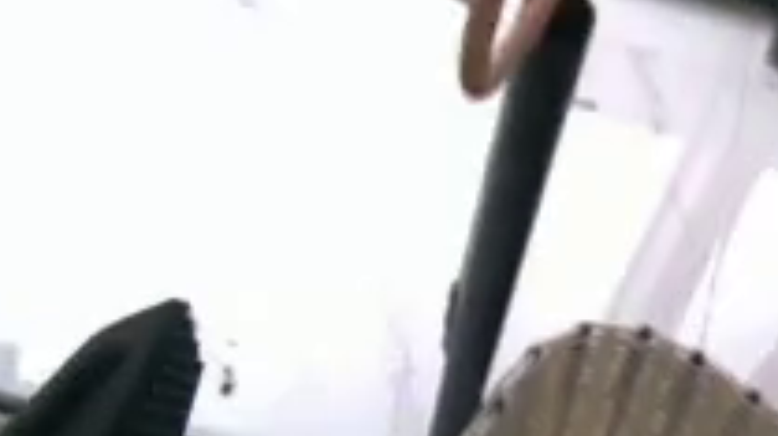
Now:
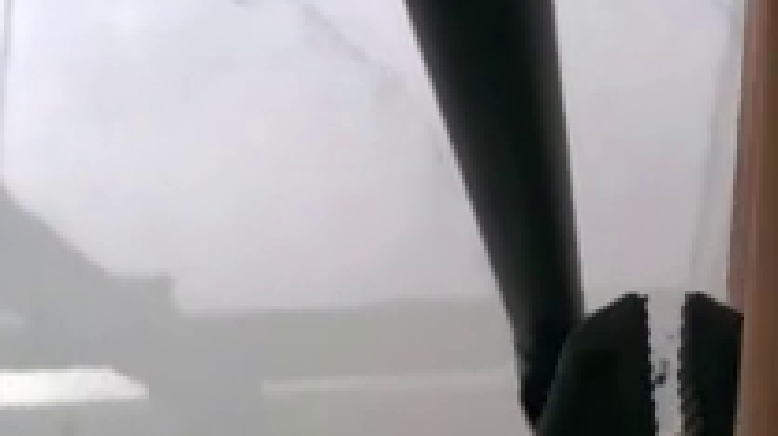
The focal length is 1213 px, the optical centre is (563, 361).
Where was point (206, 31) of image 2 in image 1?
[206, 18]
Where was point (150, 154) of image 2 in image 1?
[115, 95]
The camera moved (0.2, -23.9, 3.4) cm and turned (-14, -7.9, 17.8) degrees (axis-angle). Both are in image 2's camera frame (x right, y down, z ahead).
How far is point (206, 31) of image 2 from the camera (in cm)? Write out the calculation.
Match in image 1: (206, 18)
Lens distortion: small
Corrected for the turn = (206, 18) rotated by (14, 7.9, -17.8) degrees = (217, -195)
Shift in y = -195 - 31 = -226 px
Pixels from centre = -195 - 361 = -556 px
Depth = (focal length · move down - pixels from centre · move ahead) / shift = (1213 · (-23.9) - (-556) · 3.4) / (-226) = (-28990.7 - (-1890.4)) / (-226) = -27100.3 / (-226) = 119.9 cm
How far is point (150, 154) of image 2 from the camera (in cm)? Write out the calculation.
Match in image 1: (115, 95)
Lens distortion: small
Corrected for the turn = (115, 95) rotated by (14, 7.9, -17.8) degrees = (164, -80)
Shift in y = -80 - 154 = -234 px
Pixels from centre = -80 - 361 = -441 px
Depth = (focal length · move down - pixels from centre · move ahead) / shift = (1213 · (-23.9) - (-441) · 3.4) / (-234) = (-28990.7 - (-1499.4)) / (-234) = -27491.3 / (-234) = 117.5 cm
